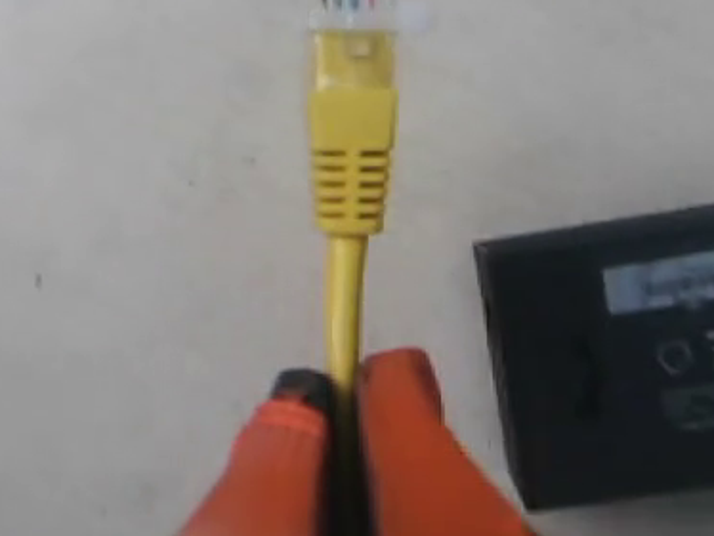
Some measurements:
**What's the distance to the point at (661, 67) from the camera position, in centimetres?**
20.2 centimetres

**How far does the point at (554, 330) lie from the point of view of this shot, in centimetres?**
18.4 centimetres

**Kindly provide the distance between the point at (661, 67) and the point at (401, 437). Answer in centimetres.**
13.6 centimetres

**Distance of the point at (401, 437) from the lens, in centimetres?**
9.7 centimetres

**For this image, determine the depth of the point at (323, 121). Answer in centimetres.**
11.3 centimetres

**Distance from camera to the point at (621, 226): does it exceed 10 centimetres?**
yes

